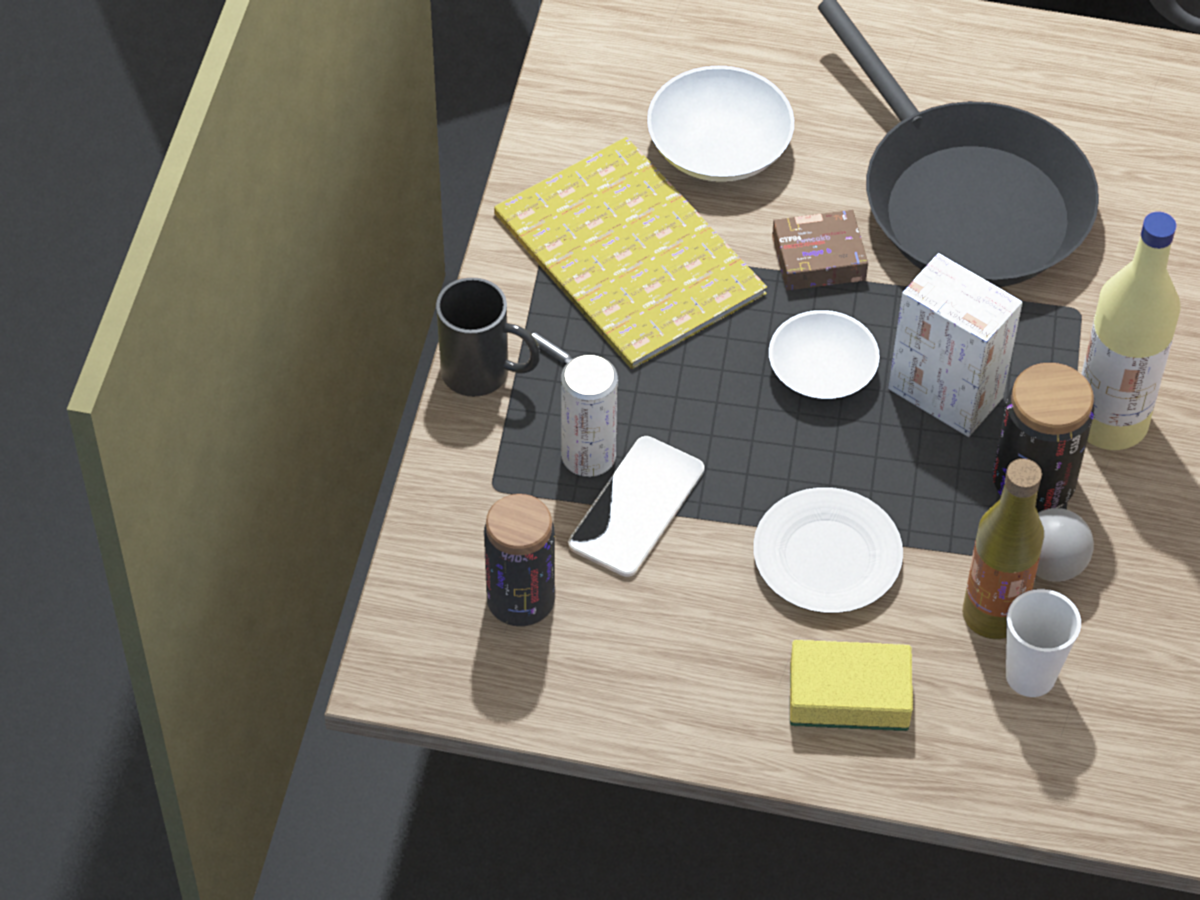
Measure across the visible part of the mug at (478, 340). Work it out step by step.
Physical size ≈ 11.6 cm
Endpoints: (448, 285), (502, 384)
Size in pixels = sqrt((502 - 448)^2 + (384 - 285)^2) = 113 px
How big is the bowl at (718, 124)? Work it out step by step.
Physical size ≈ 15.2 cm
Endpoints: (648, 124), (793, 124)
Size in pixels = 793 - 648 = 145 px
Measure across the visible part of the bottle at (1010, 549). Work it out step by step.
Physical size ≈ 5.9 cm
Endpoints: (975, 541), (1039, 556)
Size in pixels = sqrt((1039 - 975)^2 + (556 - 541)^2) = 66 px
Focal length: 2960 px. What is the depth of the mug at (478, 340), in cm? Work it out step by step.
Depth = focal length * physical size / size in pixels = 2960 * 11.6 / 113 = 303.9 cm
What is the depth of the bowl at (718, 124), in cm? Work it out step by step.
Depth = focal length * physical size / size in pixels = 2960 * 15.2 / 145 = 310.3 cm
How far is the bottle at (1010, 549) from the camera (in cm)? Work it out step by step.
Depth = focal length * physical size / size in pixels = 2960 * 5.9 / 66 = 264.6 cm
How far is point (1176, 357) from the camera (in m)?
2.980
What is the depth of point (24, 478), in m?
3.693
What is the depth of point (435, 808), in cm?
342.9
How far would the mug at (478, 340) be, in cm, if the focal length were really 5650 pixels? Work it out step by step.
Depth = focal length * physical size / size in pixels = 5650 * 11.6 / 113 = 580.0 cm
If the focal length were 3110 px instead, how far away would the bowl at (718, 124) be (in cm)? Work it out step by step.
Depth = focal length * physical size / size in pixels = 3110 * 15.2 / 145 = 326.0 cm
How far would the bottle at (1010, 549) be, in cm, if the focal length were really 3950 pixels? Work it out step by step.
Depth = focal length * physical size / size in pixels = 3950 * 5.9 / 66 = 353.1 cm
